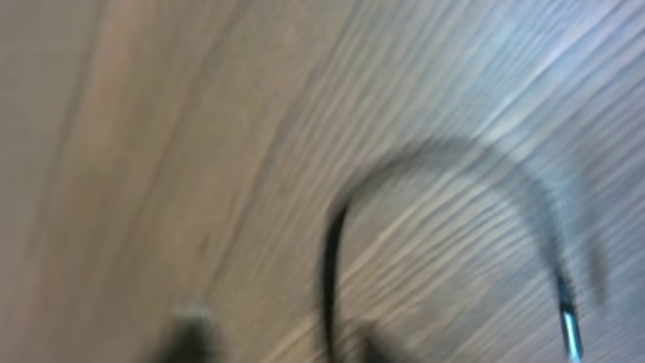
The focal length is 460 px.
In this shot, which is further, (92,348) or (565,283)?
(92,348)

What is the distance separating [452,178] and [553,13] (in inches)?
4.27

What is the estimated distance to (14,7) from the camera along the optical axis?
40.4 centimetres

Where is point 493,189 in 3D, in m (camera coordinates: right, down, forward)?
(0.104, 0.005, 0.289)

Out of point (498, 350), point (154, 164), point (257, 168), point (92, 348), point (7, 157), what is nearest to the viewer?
point (498, 350)

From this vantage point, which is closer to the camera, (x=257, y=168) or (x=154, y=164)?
(x=257, y=168)

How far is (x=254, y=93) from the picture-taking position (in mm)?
373

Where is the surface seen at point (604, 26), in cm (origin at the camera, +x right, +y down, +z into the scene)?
(14.4, -8.0, 24.3)

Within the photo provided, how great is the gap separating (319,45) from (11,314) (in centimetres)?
75.9

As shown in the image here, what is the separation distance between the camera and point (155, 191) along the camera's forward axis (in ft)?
1.534

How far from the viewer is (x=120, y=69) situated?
461 millimetres

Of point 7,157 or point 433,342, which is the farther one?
point 7,157

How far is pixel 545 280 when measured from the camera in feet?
0.929

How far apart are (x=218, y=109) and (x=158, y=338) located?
289 mm

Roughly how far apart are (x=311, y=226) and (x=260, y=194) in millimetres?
56

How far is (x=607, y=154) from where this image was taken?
0.834ft

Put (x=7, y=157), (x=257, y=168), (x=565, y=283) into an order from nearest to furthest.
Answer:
1. (x=565, y=283)
2. (x=257, y=168)
3. (x=7, y=157)

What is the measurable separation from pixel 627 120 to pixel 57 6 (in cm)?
48.1

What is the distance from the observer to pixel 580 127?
258mm

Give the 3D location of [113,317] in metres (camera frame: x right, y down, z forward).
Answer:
(-0.266, 0.172, 0.566)

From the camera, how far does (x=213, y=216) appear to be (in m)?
0.427

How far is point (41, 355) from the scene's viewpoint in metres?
0.714

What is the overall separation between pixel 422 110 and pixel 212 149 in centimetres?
19.8
